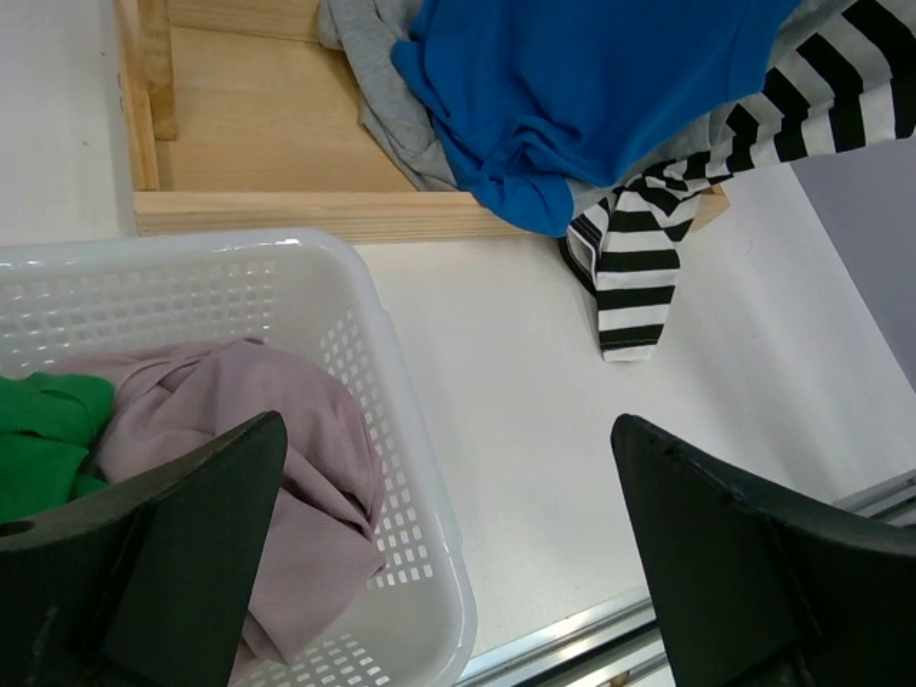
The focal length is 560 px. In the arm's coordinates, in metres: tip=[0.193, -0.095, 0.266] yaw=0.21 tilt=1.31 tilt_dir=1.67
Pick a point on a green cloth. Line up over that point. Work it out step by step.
Green cloth: at (43, 431)
Going straight down, the gripper lands at: (332, 511)
Gap right in the picture ~ -0.139 m
Gap up in the picture ~ 0.026 m
Picture right, in the arm's axes = (cos(yaw), sin(yaw)) = (cos(0.21), sin(0.21)) = (0.978, 0.208)
Picture up, in the arm's axes = (-sin(yaw), cos(yaw)) = (-0.208, 0.978)
Move = gap right * picture right + gap up * picture up = -0.139 * (0.978, 0.208) + 0.026 * (-0.208, 0.978) = (-0.141, -0.003) m
Goal = tip + move = (0.193, -0.095) + (-0.141, -0.003) = (0.052, -0.098) m
Length of the move = sqrt((-0.141)**2 + (-0.003)**2) = 0.141 m
Lined up already (within 0.02 m)? 0.141 >= 0.02, so no
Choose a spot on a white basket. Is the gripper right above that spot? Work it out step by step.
White basket: at (417, 474)
Going straight down, the gripper lands at: (332, 511)
Gap right in the picture ~ 0.041 m
Gap up in the picture ~ 0.020 m
Picture right, in the arm's axes = (cos(yaw), sin(yaw)) = (cos(0.21), sin(0.21)) = (0.978, 0.208)
Picture up, in the arm's axes = (-sin(yaw), cos(yaw)) = (-0.208, 0.978)
Move = gap right * picture right + gap up * picture up = 0.041 * (0.978, 0.208) + 0.020 * (-0.208, 0.978) = (0.036, 0.028) m
Goal = tip + move = (0.193, -0.095) + (0.036, 0.028) = (0.229, -0.067) m
Length of the move = sqrt(0.036**2 + 0.028**2) = 0.046 m
Lined up (within 0.02 m)? 0.046 >= 0.02, so no
